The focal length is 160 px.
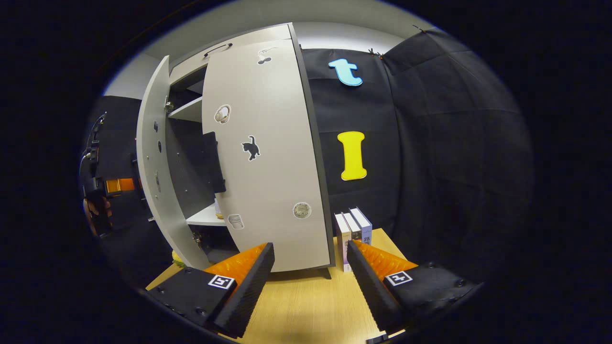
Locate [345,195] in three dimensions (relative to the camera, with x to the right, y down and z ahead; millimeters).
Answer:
(220, 126, 840)

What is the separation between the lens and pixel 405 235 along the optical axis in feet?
2.736

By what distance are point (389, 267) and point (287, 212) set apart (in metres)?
0.289

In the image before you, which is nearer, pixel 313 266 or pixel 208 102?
pixel 208 102

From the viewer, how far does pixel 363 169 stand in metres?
0.824

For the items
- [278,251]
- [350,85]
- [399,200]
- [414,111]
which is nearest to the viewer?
[278,251]

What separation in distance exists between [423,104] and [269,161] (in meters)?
0.857

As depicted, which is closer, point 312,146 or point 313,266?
point 312,146

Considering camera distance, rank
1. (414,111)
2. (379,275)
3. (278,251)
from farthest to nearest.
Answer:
(414,111) → (278,251) → (379,275)

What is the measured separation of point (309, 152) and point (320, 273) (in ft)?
1.675

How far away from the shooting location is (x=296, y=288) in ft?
1.308

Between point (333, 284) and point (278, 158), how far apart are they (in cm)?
51.1

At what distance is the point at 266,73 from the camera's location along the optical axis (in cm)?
27.9

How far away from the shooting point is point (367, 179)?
0.837 m

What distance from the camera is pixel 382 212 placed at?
2.940 ft

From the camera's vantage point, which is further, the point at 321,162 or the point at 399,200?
the point at 399,200

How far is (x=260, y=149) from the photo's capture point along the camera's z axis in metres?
0.313

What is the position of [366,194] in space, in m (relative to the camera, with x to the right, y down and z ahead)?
(0.353, 0.122, 0.854)

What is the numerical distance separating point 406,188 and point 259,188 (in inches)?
35.32

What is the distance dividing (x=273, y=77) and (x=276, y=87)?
0.039 m

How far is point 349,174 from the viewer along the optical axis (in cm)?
82.0

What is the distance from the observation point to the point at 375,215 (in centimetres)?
89.3

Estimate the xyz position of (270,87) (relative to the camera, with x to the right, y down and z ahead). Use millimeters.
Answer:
(-84, -234, 289)
